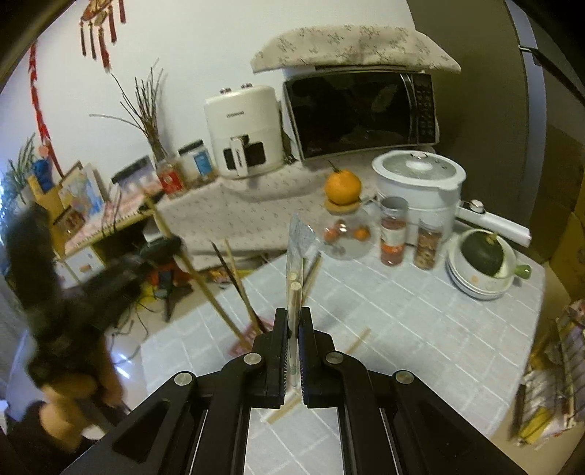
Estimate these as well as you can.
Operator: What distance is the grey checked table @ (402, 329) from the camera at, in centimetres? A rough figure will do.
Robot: Around 36 cm
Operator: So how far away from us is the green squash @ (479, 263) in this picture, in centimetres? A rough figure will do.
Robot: Around 31 cm
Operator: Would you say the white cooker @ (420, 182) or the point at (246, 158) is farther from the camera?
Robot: The point at (246, 158)
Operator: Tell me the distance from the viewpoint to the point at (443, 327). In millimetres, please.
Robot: Around 333 mm
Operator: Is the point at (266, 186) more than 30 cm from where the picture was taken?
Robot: Yes
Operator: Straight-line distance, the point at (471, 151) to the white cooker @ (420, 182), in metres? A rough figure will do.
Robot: Around 0.48 m
